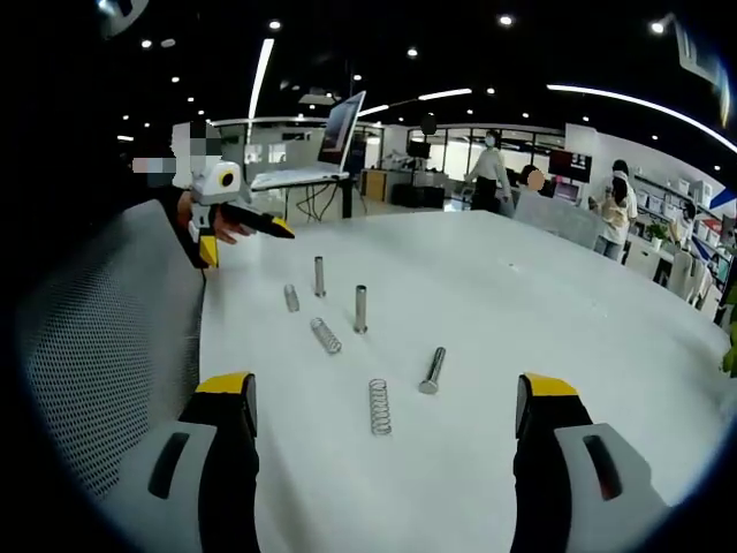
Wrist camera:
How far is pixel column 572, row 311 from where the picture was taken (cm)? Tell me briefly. Relative to the camera, pixel column 572, row 311 sits at a depth of 33.5 cm.
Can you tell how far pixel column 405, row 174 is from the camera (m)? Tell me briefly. Looking through the camera, pixel column 405, row 174 is about 5.095 m away.
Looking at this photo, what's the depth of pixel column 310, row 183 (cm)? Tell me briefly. From the viewpoint of this photo, pixel column 310, row 183 is 59.3 cm away.
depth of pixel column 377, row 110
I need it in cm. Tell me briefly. Measured from the camera, pixel column 377, row 110 is 470.0 cm away.
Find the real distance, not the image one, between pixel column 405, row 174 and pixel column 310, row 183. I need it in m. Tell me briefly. The distance of pixel column 405, row 174 from pixel column 310, row 183 is about 4.971 m.
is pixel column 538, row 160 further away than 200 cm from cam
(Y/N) Y
